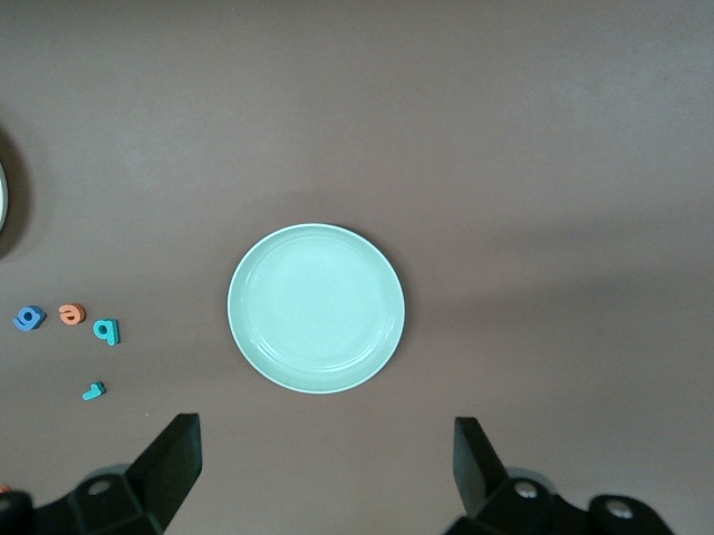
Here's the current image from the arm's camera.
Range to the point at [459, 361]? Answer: From the lens, the point at [459, 361] is about 514 mm away.
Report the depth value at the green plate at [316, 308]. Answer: The distance from the camera to the green plate at [316, 308] is 504 mm.
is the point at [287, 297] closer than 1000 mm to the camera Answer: Yes
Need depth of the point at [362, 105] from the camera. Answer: The point at [362, 105] appears at a camera distance of 458 mm.
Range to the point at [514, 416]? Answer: In camera coordinates, the point at [514, 416] has a depth of 525 mm.
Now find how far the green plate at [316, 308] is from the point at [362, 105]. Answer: As the crow flies, the point at [362, 105] to the green plate at [316, 308] is 231 mm.
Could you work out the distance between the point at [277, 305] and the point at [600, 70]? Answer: distance from the point at [277, 305] to the point at [600, 70] is roughly 429 mm
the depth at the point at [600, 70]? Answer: Looking through the camera, the point at [600, 70] is about 441 mm away.
